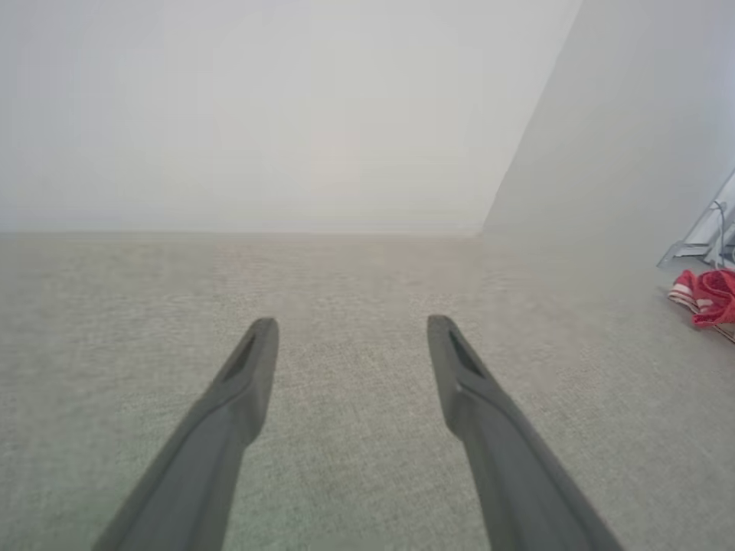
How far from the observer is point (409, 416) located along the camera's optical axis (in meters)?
0.18

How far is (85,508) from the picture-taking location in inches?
4.89

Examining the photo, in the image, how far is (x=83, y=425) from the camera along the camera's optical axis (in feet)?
0.48

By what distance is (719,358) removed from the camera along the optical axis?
0.987ft

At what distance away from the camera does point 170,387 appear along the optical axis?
0.17 m

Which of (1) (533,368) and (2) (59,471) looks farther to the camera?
(1) (533,368)

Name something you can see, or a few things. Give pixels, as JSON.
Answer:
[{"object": "pale wall", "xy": [213, 115]}]

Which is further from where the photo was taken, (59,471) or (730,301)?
(730,301)

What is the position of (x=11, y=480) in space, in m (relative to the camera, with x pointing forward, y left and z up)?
(0.124, 0.125, -0.072)

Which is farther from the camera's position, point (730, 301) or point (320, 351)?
point (730, 301)

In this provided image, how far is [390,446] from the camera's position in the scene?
169mm

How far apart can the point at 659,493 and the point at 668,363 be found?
0.12 meters

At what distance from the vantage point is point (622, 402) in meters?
0.23

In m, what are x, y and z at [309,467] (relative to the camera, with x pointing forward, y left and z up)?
(0.153, 0.023, -0.078)

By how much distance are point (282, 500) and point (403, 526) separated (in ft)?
0.15

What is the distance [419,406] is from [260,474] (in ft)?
0.26

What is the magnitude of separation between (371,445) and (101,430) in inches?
4.34

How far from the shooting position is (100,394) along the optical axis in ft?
0.51
